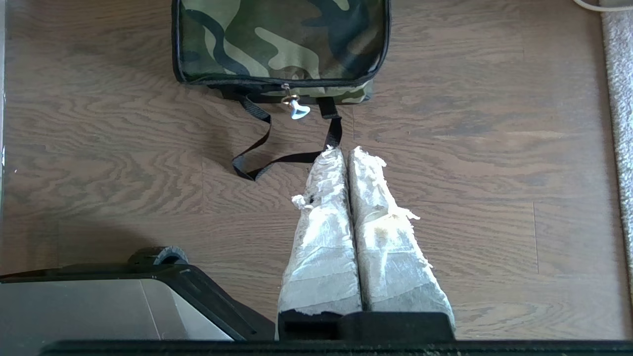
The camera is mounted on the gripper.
est. distance the spot at pixel (19, 180) to the spot at pixel (42, 302) (cm) = 43.7
the spot at pixel (19, 180) to the spot at pixel (561, 120) depth separation (cm) = 9.0
farthest of the spot at pixel (108, 270) and the spot at pixel (368, 23) = spot at pixel (368, 23)
distance between the spot at pixel (108, 270) and the spot at pixel (368, 23) (cm) = 47.4
